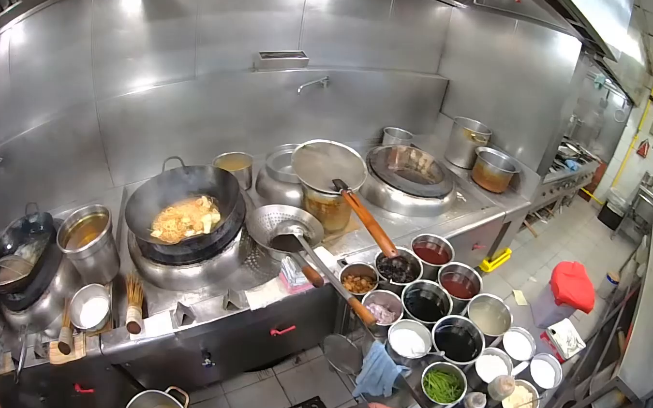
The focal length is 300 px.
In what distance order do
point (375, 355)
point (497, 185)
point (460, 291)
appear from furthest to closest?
point (497, 185) → point (460, 291) → point (375, 355)

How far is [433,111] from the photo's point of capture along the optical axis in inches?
80.22

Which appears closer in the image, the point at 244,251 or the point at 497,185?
the point at 244,251

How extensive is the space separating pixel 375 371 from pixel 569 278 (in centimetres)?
155.7

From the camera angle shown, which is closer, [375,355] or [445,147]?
[375,355]

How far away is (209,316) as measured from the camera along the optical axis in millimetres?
806

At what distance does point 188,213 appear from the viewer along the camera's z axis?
1029 mm

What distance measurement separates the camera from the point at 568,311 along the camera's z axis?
1548 mm

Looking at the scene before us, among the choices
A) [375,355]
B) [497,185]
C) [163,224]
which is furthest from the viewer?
[497,185]

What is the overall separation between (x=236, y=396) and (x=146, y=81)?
5.314ft

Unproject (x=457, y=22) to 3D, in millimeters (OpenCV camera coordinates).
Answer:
(884, -1352, 1712)

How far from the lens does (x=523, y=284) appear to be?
198.0cm

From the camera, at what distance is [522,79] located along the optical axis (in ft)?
4.666

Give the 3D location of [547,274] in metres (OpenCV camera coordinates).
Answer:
(1.915, 0.602, 2.030)

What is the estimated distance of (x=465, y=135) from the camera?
168.3cm

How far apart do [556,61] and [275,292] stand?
1.794 metres

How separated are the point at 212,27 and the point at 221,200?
88.1 cm

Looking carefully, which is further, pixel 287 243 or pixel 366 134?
pixel 366 134

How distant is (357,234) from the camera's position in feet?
4.101

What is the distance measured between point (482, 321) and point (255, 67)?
4.845 ft

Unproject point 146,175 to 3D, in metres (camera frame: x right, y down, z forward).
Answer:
(-0.901, -0.154, 1.278)

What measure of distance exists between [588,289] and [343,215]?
1.712 m

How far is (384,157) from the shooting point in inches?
63.69
